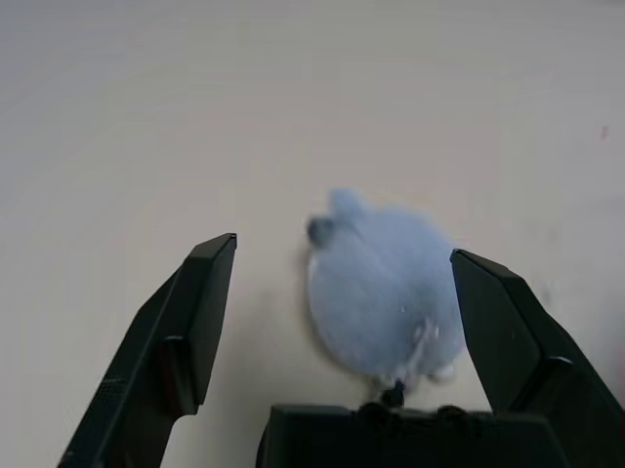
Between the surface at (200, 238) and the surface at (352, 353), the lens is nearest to the surface at (352, 353).
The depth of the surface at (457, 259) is 4.9 in.
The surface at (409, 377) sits 8.3 in from the camera.
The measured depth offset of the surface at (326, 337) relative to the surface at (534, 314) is 5.4 in.
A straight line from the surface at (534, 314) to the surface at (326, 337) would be 5.9 in long.
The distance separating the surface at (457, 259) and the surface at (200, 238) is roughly 6.9 in.
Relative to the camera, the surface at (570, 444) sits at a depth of 2.9 in.
